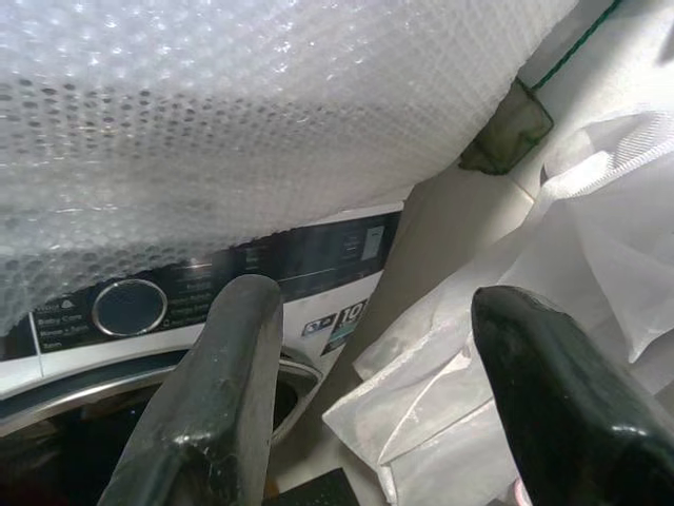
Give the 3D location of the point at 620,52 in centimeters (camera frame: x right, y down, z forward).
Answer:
(25.8, -18.4, 38.8)

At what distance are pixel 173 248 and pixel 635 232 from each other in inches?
11.87

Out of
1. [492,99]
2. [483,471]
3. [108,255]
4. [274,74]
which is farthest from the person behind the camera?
[483,471]

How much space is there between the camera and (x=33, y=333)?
0.258 meters

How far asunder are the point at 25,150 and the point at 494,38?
10.10 inches

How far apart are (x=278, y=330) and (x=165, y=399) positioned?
3.6 centimetres

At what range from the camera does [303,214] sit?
31.4cm

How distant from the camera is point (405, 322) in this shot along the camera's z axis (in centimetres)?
53.7

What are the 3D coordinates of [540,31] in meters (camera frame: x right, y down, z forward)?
(0.138, -0.152, 0.291)

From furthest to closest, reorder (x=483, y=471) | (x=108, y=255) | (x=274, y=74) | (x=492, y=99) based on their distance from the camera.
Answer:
(x=483, y=471) → (x=492, y=99) → (x=108, y=255) → (x=274, y=74)

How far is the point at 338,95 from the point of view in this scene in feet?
0.739

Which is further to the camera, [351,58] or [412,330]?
[412,330]

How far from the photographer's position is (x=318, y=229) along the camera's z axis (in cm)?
37.2

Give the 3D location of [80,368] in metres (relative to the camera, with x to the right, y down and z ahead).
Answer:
(-0.189, 0.084, 0.310)

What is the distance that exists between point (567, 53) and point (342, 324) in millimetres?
372

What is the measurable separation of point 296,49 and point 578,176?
0.267 meters

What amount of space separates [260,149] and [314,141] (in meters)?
0.033

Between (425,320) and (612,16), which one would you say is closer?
(612,16)

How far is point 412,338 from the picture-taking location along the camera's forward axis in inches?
20.07

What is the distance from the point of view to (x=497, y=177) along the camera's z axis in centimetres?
48.2

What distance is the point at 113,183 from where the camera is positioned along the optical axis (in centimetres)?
20.5

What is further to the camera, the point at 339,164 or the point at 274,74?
the point at 339,164

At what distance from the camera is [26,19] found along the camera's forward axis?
141 millimetres
